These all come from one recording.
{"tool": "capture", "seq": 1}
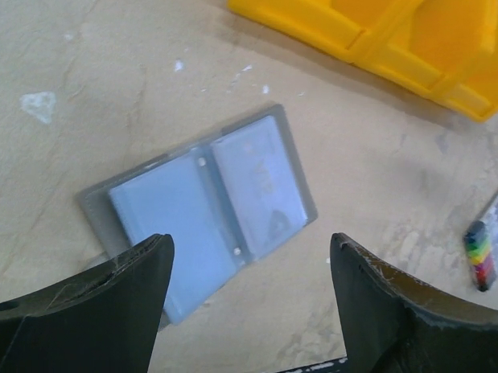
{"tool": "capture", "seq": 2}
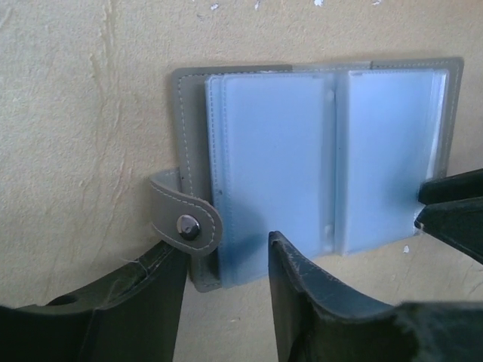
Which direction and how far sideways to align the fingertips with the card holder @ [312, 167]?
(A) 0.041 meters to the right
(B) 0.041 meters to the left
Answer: A
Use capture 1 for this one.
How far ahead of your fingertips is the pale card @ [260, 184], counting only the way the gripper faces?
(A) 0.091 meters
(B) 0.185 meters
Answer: A
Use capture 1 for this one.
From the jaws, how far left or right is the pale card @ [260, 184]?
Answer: 0.002 meters to the right
